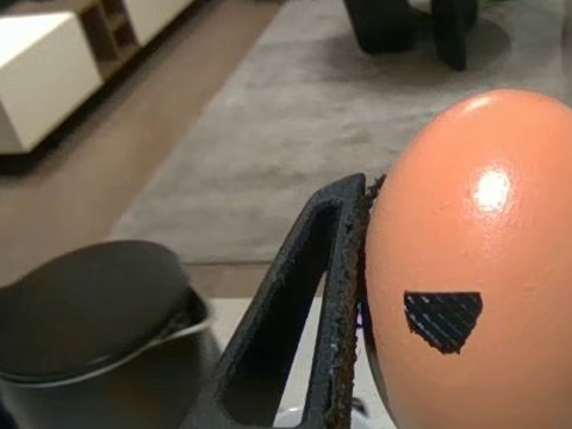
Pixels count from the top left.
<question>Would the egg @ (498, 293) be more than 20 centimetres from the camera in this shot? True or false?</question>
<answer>false</answer>
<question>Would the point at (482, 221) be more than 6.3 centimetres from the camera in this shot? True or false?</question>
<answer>true</answer>
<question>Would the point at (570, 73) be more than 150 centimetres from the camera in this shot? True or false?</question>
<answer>true</answer>
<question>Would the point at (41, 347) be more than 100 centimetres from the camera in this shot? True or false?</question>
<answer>false</answer>
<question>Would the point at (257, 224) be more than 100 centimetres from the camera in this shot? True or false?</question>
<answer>true</answer>
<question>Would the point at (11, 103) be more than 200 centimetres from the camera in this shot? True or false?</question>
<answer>true</answer>
